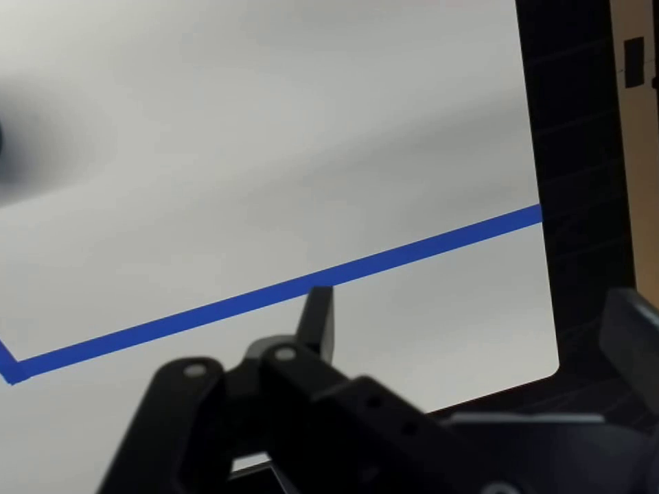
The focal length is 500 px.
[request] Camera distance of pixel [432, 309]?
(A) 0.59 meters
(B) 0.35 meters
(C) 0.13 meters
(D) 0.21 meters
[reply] A
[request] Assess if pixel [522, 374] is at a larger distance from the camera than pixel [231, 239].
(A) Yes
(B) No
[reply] A
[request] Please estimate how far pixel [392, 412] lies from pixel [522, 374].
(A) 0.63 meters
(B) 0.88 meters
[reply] A
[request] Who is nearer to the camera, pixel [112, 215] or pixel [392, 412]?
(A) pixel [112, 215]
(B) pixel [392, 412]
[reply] B
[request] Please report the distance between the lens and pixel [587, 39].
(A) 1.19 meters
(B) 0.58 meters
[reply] A
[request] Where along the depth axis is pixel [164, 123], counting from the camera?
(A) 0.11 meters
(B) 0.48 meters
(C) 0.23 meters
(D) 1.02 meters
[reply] B
